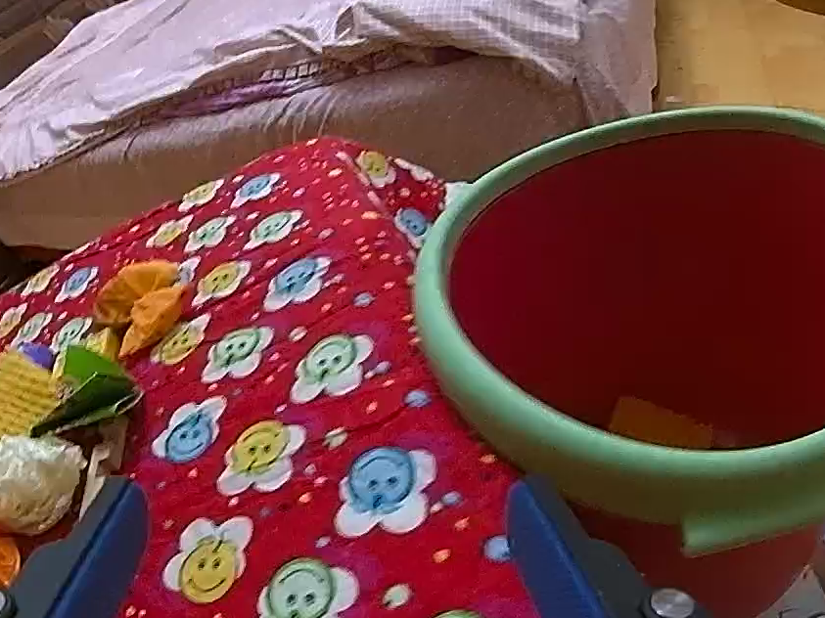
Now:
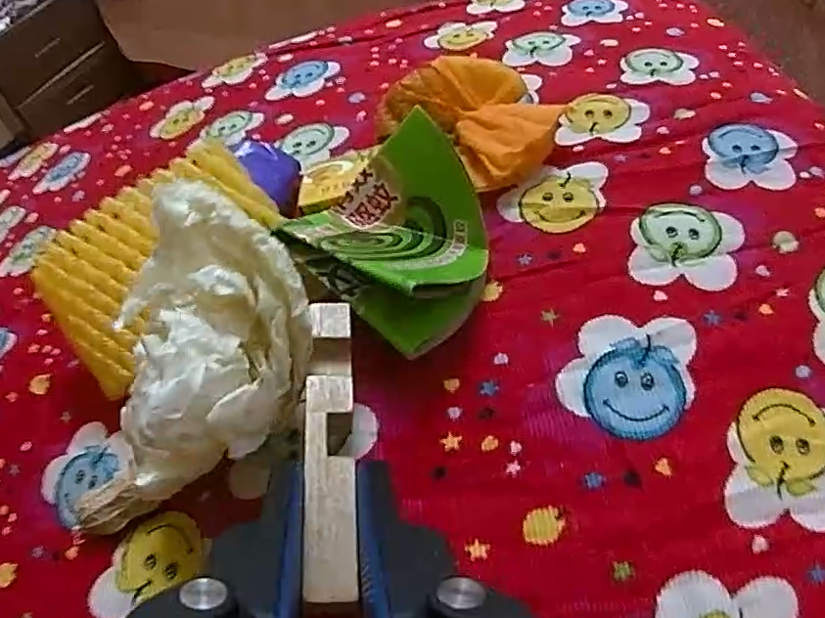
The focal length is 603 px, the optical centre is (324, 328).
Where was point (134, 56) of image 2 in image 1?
[9, 241]
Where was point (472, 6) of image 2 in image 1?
[182, 204]
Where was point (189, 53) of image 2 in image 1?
[54, 233]
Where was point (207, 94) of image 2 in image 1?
[23, 301]
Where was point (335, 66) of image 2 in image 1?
[95, 271]
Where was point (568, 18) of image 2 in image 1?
[236, 200]
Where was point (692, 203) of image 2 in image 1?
[250, 326]
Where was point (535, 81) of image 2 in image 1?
[195, 262]
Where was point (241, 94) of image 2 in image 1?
[42, 300]
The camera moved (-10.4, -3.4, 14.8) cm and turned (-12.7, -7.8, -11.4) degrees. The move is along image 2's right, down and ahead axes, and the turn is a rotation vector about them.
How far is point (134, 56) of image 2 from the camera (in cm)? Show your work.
Match in image 1: (9, 241)
Lens distortion: too large to triangulate
Estimated depth ~ 162.0 cm
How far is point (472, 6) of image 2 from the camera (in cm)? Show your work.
Match in image 1: (182, 204)
Lens distortion: too large to triangulate
Estimated depth ~ 30.1 cm
